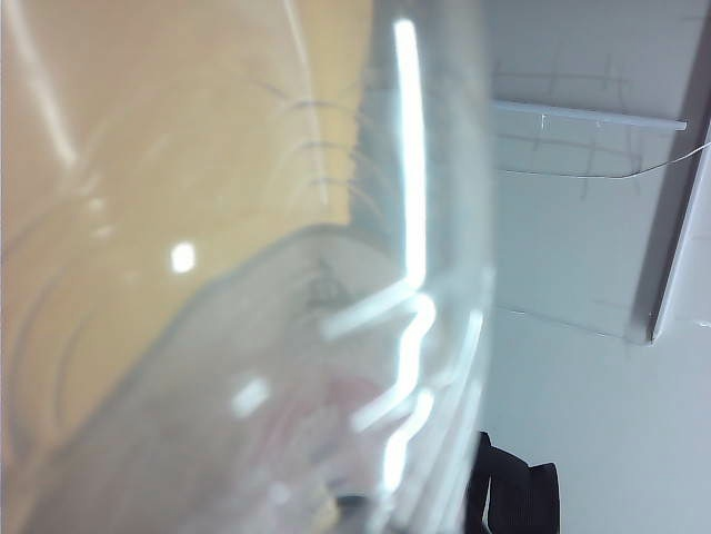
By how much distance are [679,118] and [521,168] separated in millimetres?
423

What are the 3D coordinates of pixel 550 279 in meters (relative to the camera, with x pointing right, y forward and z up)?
(0.574, 1.542, -0.044)

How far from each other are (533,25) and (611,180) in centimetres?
49.6

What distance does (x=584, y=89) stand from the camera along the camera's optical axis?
143.5cm

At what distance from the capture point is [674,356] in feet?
4.830

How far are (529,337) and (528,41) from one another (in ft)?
2.883

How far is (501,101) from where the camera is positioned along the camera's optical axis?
150.1 cm

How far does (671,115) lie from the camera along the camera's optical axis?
1382mm

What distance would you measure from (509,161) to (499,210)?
0.148m

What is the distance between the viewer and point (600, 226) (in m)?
1.480

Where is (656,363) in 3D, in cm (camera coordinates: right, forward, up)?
(86.4, 149.2, -28.7)

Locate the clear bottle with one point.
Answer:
(277,334)

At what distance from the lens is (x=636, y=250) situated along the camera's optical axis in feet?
4.792

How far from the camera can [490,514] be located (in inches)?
45.61

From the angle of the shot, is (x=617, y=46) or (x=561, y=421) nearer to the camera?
(x=617, y=46)

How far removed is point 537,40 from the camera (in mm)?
1451
